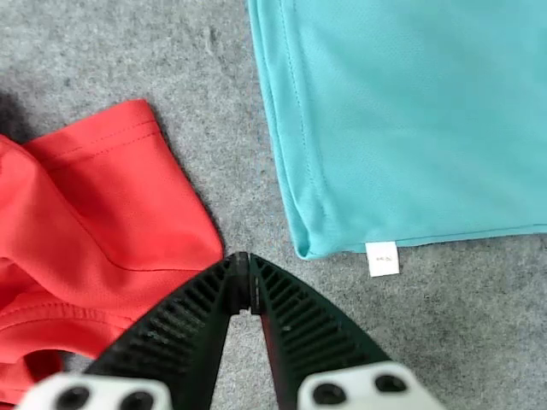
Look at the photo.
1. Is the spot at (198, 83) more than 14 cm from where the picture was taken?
yes
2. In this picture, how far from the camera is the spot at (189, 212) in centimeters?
20.4
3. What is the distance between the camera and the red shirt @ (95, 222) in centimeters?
20.3
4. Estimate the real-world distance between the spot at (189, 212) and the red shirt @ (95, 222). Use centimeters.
4.9
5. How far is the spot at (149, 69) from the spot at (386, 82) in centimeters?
12.0
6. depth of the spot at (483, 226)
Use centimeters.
20.9
